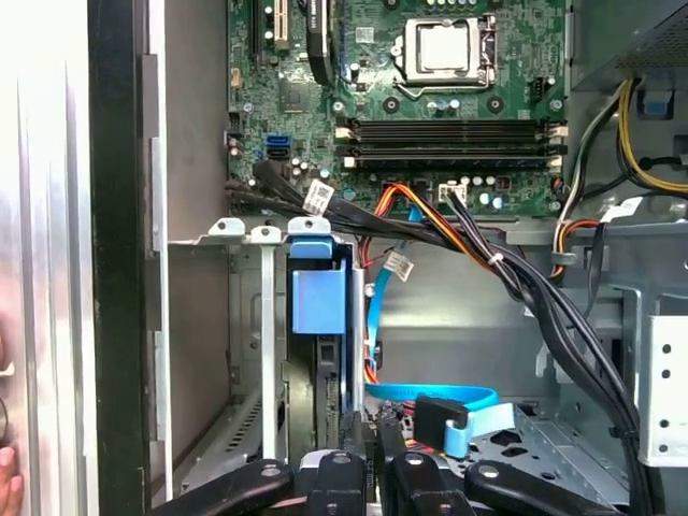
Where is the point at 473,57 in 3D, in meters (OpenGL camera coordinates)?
(0.092, 0.147, -0.301)

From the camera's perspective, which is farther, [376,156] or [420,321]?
[420,321]

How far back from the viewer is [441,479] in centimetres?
10.1

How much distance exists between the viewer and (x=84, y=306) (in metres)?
0.34

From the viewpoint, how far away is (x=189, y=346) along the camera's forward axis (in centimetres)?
24.5

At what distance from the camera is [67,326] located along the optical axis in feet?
1.13

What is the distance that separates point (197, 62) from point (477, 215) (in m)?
0.21

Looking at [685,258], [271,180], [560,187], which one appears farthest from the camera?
[560,187]

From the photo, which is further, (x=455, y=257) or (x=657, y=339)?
(x=455, y=257)

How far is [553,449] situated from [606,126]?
229 mm

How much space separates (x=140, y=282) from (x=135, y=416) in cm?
5.2

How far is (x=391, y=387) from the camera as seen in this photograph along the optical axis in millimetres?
223

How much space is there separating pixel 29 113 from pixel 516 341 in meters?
0.43

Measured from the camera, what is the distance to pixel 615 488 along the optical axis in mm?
217

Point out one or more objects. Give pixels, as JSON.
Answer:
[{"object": "blue data cable", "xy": [430, 390]}]

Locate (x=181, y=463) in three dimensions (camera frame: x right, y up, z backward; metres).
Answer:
(-0.082, -0.101, -0.211)

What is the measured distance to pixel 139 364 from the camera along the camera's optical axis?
16.2cm

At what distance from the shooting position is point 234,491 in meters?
0.10
